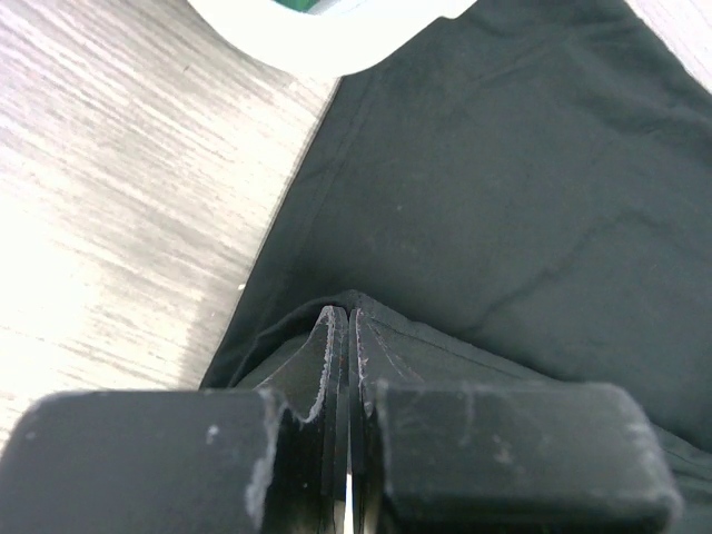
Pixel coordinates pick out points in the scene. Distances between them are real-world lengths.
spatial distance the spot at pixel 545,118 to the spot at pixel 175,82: 22.4 centimetres
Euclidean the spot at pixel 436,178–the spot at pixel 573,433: 23.2 centimetres
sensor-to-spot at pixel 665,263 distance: 34.3 centimetres
